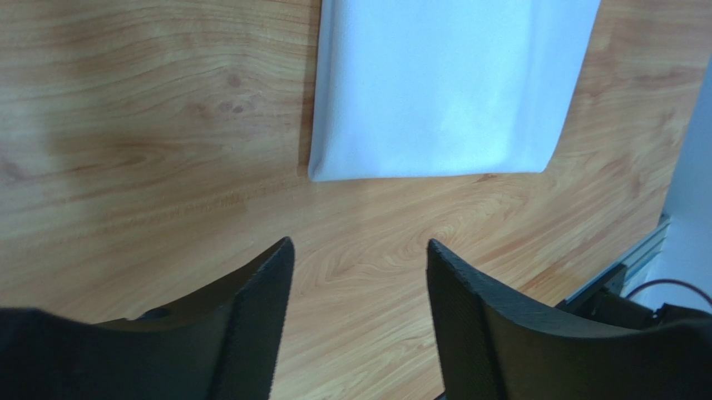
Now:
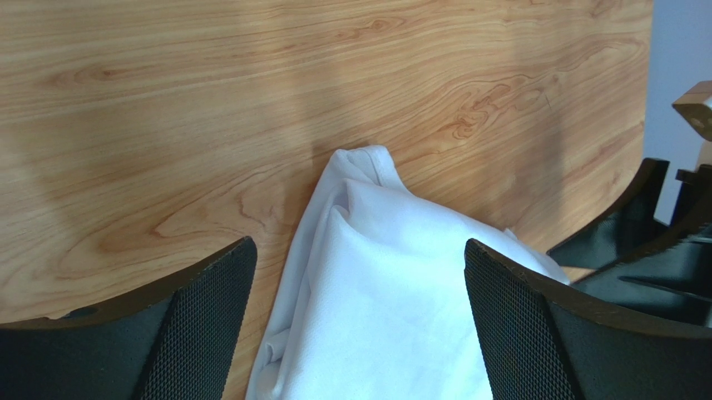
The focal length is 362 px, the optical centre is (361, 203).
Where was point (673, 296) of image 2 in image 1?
out of view
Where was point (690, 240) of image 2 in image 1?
out of view
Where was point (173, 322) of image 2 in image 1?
on the gripper
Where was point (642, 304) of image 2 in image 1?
out of view
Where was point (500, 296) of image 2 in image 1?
on the gripper
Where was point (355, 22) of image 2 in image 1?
out of view
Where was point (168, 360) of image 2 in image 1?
on the gripper
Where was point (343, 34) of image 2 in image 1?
out of view
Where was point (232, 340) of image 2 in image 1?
on the gripper
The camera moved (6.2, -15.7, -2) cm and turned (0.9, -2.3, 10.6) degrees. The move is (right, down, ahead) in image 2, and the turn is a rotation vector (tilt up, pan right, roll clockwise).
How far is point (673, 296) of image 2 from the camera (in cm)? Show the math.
In image 1: out of view, so can't triangulate
Depth ≈ 23.0 cm
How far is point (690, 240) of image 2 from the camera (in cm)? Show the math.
In image 1: out of view, so can't triangulate
Depth ≈ 22.2 cm
